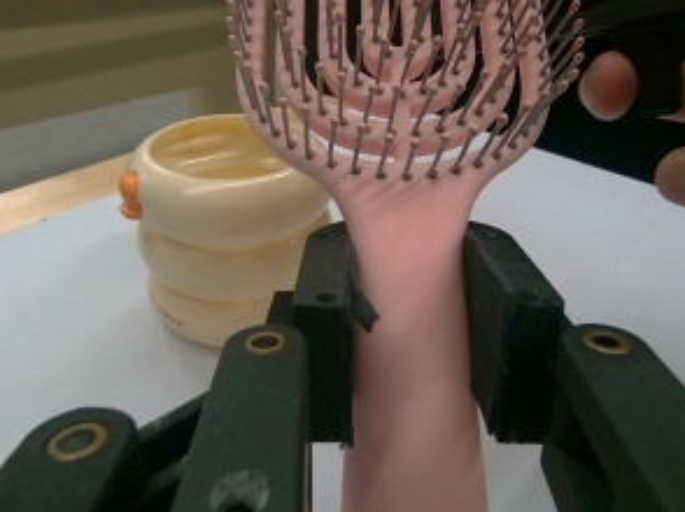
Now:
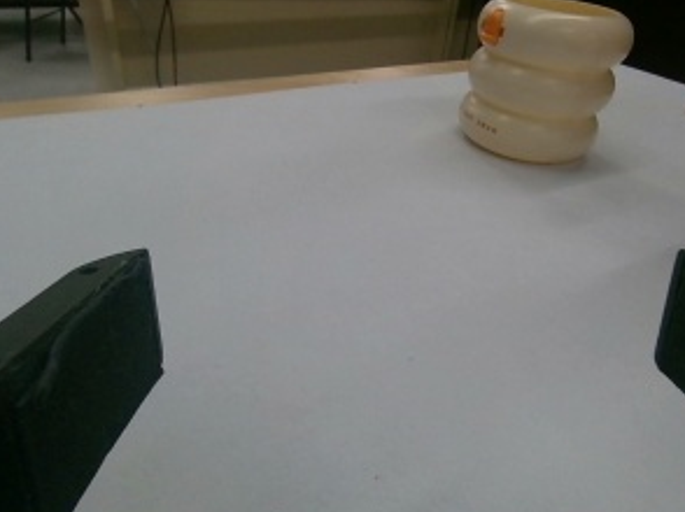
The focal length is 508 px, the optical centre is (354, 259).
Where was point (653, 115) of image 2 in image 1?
hidden
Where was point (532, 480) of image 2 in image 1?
out of view
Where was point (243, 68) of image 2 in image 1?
[29, 111]
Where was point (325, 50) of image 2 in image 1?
[127, 74]
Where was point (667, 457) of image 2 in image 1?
out of view
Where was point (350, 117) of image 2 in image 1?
[7, 306]
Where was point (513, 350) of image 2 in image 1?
out of view
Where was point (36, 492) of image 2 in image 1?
on the gripper
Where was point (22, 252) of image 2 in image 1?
out of view
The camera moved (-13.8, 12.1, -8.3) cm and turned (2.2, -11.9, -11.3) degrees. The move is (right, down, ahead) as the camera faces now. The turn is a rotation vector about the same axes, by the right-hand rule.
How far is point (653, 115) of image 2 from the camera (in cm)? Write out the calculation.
In image 1: hidden, so can't triangulate
Depth by eye ≈ 49.1 cm
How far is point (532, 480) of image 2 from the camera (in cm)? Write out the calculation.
In image 1: out of view, so can't triangulate
Depth by eye ≈ 16.1 cm
